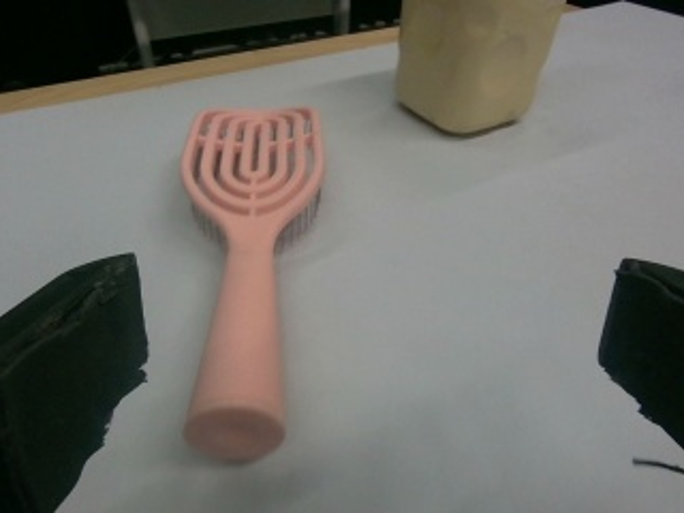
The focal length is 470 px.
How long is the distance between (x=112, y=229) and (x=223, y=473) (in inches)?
5.93

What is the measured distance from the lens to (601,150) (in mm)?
323

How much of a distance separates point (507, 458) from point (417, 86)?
0.828 feet

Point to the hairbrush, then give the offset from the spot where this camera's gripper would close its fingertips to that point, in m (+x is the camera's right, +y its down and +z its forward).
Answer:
[244,278], offset (-0.045, 0.001, 0.070)

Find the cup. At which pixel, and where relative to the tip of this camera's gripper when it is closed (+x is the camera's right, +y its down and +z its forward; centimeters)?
(473, 58), offset (7.4, -12.9, 17.3)

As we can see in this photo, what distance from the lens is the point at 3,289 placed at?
211 millimetres

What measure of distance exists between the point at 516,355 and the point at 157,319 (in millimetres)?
155

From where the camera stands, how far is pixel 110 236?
0.791 feet

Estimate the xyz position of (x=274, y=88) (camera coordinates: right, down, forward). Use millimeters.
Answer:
(-56, -139, 383)

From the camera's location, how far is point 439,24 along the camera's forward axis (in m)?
0.292

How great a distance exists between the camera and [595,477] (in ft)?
0.525

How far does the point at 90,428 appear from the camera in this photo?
0.230ft

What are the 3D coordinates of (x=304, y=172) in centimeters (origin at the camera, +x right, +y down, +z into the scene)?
(-1.9, -4.2, 23.3)

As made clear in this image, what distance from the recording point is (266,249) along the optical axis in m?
0.204

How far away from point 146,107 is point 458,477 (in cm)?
33.1

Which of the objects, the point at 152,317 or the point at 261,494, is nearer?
the point at 261,494

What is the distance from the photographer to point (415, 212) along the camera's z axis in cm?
26.5

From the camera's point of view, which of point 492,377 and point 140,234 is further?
point 140,234

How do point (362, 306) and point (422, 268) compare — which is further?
point (422, 268)
